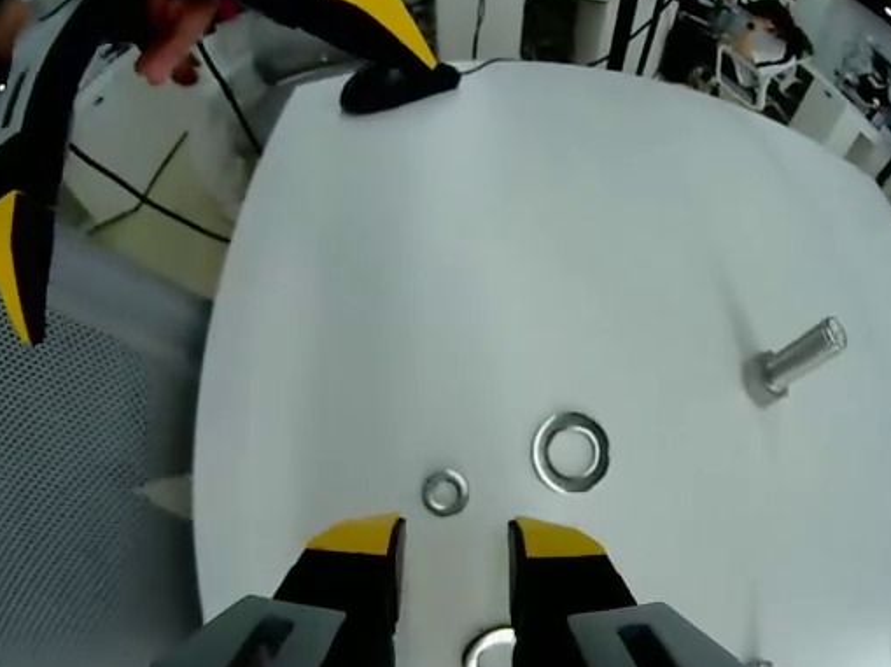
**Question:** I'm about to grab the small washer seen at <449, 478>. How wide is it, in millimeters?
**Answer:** About 18 millimeters.

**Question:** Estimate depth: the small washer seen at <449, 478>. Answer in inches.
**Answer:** About 5.8 inches.

